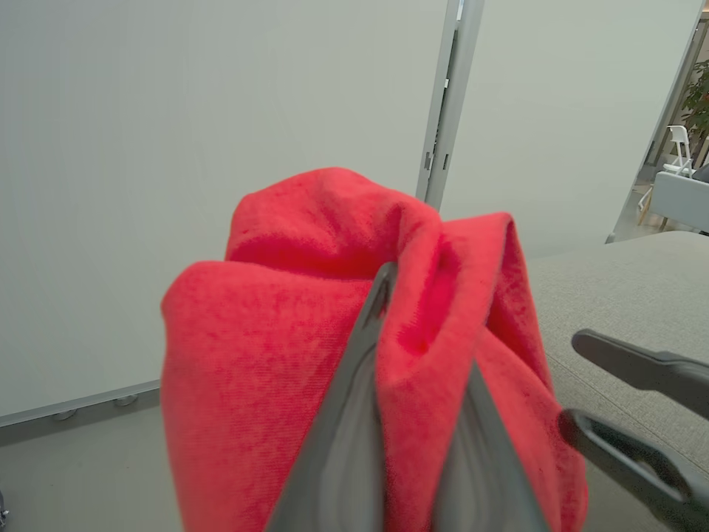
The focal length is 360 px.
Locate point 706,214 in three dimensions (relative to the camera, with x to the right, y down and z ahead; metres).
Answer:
(2.183, -0.316, 1.948)

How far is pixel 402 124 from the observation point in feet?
2.226

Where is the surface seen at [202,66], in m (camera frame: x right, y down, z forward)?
(-0.202, -0.267, 0.494)

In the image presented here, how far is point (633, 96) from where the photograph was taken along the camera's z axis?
97.2 centimetres

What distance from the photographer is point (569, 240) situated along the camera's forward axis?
1159mm

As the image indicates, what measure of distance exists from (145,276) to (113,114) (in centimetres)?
23.6

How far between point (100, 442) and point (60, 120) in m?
0.511

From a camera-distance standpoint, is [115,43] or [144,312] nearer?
[115,43]

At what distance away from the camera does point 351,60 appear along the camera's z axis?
58.1 centimetres

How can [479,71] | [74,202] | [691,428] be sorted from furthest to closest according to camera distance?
[479,71] → [74,202] → [691,428]

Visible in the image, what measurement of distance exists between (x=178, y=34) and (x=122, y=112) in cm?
12.2

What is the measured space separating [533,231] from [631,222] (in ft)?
7.041

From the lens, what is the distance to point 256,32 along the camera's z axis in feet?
1.651

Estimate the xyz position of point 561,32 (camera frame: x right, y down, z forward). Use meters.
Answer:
(0.472, -0.535, 0.749)

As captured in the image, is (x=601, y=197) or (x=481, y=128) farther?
(x=601, y=197)

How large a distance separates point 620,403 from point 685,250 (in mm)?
676

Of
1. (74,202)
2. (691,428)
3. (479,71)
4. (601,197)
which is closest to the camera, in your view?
(691,428)

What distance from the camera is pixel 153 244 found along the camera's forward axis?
0.572 metres

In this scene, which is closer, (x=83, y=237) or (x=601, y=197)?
(x=83, y=237)

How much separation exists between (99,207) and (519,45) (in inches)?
32.43

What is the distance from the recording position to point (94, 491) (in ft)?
1.873

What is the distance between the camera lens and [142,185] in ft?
1.731

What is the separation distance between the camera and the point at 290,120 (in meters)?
0.580
